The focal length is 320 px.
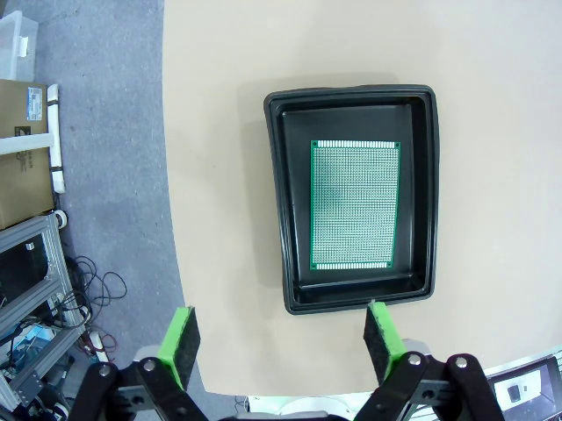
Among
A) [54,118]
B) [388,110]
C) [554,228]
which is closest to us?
[388,110]

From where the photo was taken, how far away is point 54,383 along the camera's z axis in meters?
1.381

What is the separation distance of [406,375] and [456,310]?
0.276 meters

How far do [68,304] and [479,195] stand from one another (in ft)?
5.011

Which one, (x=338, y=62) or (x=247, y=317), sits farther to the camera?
(x=247, y=317)

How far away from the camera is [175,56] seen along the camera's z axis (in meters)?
0.248

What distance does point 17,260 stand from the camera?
3.065ft

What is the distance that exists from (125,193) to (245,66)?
3.616 feet

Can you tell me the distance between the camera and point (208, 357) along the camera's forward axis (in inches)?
13.07

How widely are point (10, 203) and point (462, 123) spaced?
139.8cm

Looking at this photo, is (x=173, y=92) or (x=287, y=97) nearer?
(x=287, y=97)

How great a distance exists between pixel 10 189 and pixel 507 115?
144.6 cm

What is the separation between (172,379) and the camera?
83 mm

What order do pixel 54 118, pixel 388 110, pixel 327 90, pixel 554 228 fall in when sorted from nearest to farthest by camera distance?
pixel 327 90 < pixel 388 110 < pixel 554 228 < pixel 54 118

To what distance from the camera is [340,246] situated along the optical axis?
0.288m

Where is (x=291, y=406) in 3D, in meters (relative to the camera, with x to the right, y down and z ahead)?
(0.019, 0.338, 0.488)

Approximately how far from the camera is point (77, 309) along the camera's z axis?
1220 millimetres

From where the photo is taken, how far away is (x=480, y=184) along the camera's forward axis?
0.268 metres

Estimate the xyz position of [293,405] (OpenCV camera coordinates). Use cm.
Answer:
(2.2, 33.6, 48.7)

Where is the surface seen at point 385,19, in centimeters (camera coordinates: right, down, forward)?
(9.3, -17.3, 23.3)

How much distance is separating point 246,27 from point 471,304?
1.199 ft

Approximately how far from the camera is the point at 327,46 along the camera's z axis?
0.243 m

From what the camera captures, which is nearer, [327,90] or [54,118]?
[327,90]
